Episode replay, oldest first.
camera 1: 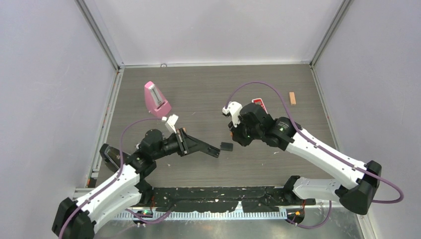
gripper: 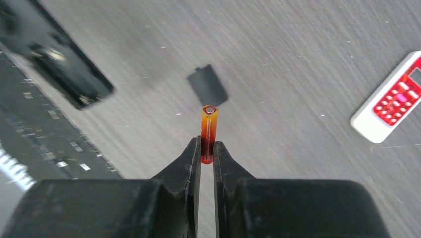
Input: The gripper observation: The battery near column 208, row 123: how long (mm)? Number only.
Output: 37
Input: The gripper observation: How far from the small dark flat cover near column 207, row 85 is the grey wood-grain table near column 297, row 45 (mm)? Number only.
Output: 139
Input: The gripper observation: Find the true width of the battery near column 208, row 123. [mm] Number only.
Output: 10
